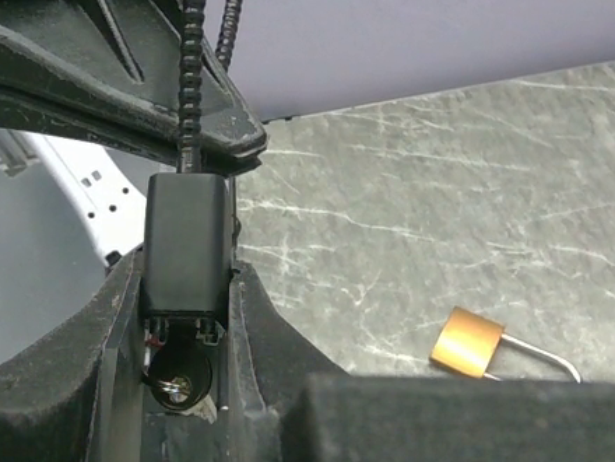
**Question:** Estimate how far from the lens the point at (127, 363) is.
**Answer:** Estimated at 8.2 cm.

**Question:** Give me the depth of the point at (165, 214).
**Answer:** It's 12.5 cm away.

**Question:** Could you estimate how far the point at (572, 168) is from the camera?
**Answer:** Its depth is about 66.5 cm.

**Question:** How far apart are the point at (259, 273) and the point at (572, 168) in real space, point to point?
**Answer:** Looks like 33.9 cm.

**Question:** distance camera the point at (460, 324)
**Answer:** Estimated at 56.7 cm.

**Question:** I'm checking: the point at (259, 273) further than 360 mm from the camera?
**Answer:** Yes.

